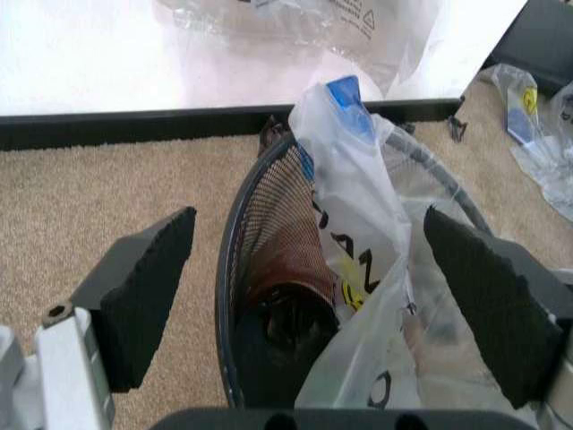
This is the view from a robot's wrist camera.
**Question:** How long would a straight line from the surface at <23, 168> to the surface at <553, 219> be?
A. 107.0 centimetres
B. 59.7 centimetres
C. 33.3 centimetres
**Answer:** A

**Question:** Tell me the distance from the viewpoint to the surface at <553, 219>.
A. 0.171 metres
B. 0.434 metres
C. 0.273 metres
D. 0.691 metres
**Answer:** D

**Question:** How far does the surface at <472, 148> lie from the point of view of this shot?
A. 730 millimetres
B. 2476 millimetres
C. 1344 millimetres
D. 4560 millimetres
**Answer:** A

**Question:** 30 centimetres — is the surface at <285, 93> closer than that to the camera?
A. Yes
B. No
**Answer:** B

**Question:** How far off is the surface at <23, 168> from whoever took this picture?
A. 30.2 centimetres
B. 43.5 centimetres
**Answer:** B

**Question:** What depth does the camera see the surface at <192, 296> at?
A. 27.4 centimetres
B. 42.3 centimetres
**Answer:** B

